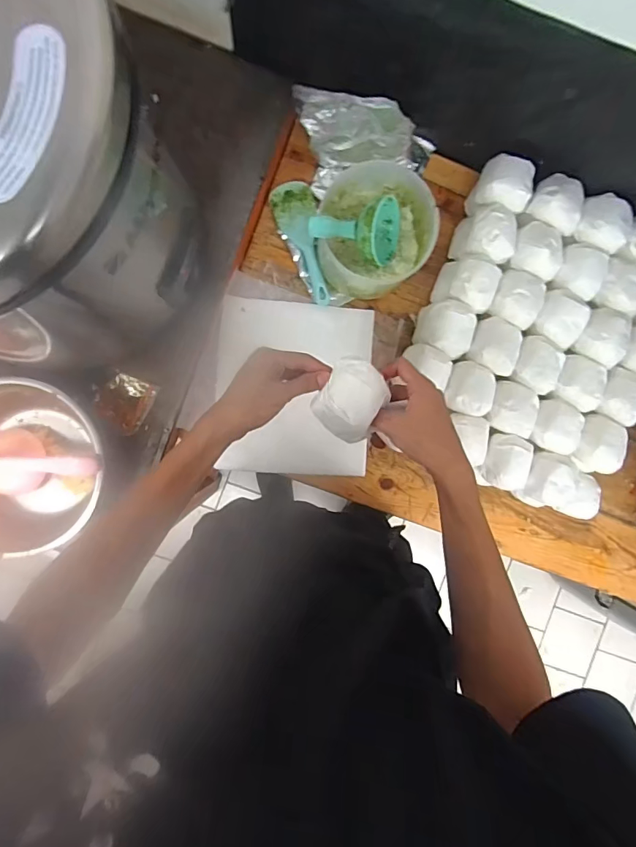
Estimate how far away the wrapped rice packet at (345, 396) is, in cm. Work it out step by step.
Edge pixels: (374, 367), (330, 433)
Real span across the view: about 8.5 cm
Span in the image = sqrt((374 - 330)^2 + (433 - 367)^2) = 79 px
Focal length: about 440 px
Depth = focal length * real span / span in the image = 440 * 8.5 / 79 = 47.3 cm
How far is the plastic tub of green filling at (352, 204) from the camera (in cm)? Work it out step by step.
Edge pixels: (376, 160), (376, 299)
Real span across the view: about 20.7 cm
Span in the image = 299 - 160 = 139 px
Depth = focal length * real span / span in the image = 440 * 20.7 / 139 = 65.5 cm
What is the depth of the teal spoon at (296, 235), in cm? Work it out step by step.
Edge pixels: (285, 182), (325, 305)
Real span across the view: about 20.6 cm
Span in the image = sqrt((325 - 285)^2 + (305 - 182)^2) = 129 px
Depth = focal length * real span / span in the image = 440 * 20.6 / 129 = 70.3 cm
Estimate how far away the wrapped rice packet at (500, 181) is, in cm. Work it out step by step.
Edge pixels: (469, 194), (532, 194)
Real span across the view: about 9.8 cm
Span in the image = 532 - 469 = 63 px
Depth = focal length * real span / span in the image = 440 * 9.8 / 63 = 68.4 cm
